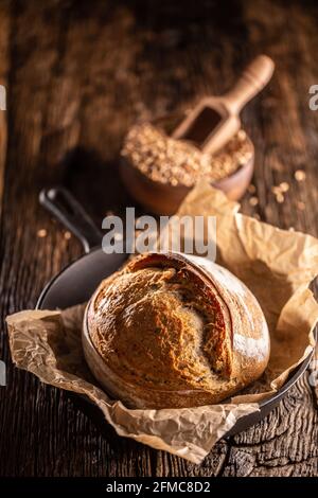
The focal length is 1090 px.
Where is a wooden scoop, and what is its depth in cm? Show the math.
Position in the image: (224, 109)
Endpoints: (191, 141), (272, 61)
Size in pixels = √((272 - 191)² + (141 - 61)²) = 114 px
True size ≈ 14.0 cm
Depth = focal length · true size / size in pixels = 1090 · 14.0 / 114 = 133.9 cm
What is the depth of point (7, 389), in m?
1.14
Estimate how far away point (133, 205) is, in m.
1.35
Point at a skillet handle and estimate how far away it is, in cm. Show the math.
Position in the image: (71, 215)
Endpoints: (46, 189), (99, 244)
Size in pixels = √((99 - 46)² + (244 - 189)²) = 76 px
True size ≈ 8.9 cm
Depth = focal length · true size / size in pixels = 1090 · 8.9 / 76 = 127.6 cm
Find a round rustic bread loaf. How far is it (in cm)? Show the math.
Position in the image: (174, 332)
Endpoints: (83, 327), (267, 336)
Size in pixels = √((267 - 83)² + (336 - 327)²) = 184 px
True size ≈ 17.3 cm
Depth = focal length · true size / size in pixels = 1090 · 17.3 / 184 = 102.5 cm
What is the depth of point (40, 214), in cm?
133.7
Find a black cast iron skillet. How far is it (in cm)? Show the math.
Position in the image: (102, 268)
Endpoints: (40, 202), (269, 410)
Size in pixels = √((269 - 40)² + (410 - 202)²) = 309 px
True size ≈ 32.7 cm
Depth = focal length · true size / size in pixels = 1090 · 32.7 / 309 = 115.3 cm
